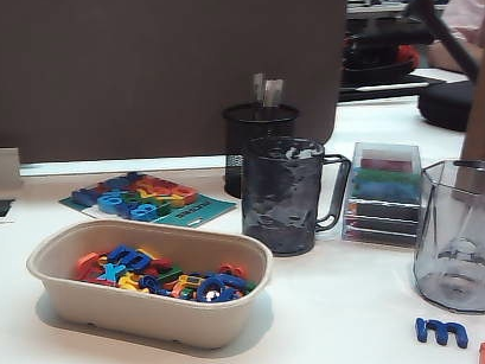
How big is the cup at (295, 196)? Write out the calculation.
Actual size ≈ 11.5 cm
Edge pixels: (293, 253), (298, 137)
Size in the image = √((298 − 293)² + (253 − 137)²) = 116 px
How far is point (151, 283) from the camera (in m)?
0.430
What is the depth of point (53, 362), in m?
0.382
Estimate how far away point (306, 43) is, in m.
0.678
